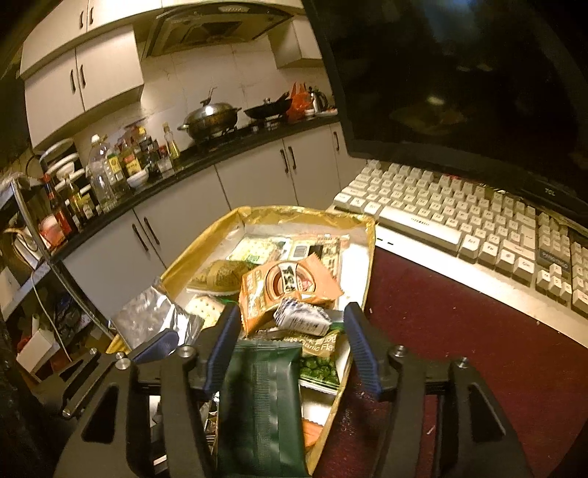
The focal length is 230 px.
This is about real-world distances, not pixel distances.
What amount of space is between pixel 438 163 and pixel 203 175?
0.848m

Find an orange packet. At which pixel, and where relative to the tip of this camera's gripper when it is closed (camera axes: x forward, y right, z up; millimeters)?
(290, 287), offset (47, -3, 6)

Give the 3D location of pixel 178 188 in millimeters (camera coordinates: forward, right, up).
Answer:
(804, -457, 237)

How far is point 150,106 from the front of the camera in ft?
3.074

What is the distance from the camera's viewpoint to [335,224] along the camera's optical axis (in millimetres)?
265

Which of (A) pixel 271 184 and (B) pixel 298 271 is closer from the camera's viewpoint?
(B) pixel 298 271

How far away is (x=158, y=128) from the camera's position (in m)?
1.022

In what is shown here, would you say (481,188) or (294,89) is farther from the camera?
(294,89)

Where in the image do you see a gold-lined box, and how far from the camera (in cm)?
(235, 228), 30.1 cm

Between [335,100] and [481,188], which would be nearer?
[481,188]

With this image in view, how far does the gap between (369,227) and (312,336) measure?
0.141 m

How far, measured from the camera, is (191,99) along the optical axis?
1084 millimetres

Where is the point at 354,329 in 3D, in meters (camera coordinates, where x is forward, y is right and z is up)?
(0.093, 0.027, -0.036)

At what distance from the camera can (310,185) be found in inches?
50.16

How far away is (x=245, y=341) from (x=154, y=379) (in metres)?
0.075

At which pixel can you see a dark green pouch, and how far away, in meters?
(260, 401), 0.101 meters

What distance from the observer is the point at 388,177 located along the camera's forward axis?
30.3 centimetres

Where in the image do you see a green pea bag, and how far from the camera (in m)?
[318,364], 0.125 m

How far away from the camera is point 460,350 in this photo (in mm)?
132

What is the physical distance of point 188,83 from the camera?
3.362 ft

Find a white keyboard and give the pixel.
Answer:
(459, 228)

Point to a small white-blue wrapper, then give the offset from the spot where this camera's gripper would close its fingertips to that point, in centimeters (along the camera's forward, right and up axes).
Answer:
[300, 318], offset (1.0, 0.3, -0.9)

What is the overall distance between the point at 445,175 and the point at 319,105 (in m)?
1.567
